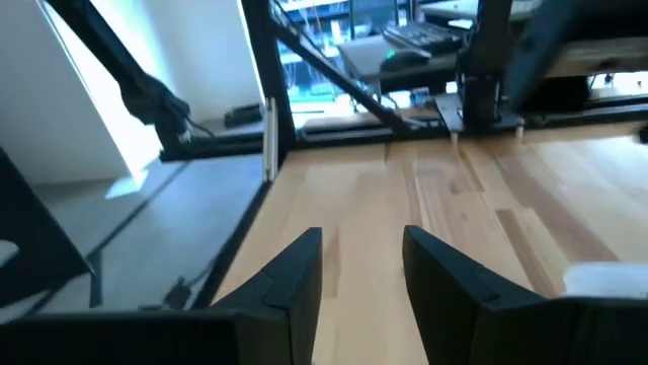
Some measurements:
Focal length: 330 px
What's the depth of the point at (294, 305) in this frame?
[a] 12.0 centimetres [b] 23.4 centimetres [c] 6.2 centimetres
[c]
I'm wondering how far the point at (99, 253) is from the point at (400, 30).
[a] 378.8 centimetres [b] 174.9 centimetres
[b]
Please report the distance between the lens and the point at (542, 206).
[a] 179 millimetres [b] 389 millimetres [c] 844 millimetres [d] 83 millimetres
[b]
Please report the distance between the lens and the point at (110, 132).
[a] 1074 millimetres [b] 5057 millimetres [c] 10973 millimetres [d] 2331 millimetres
[d]
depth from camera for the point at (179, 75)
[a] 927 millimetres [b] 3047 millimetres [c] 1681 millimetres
[b]
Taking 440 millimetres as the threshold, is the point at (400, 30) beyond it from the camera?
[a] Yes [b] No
[a]
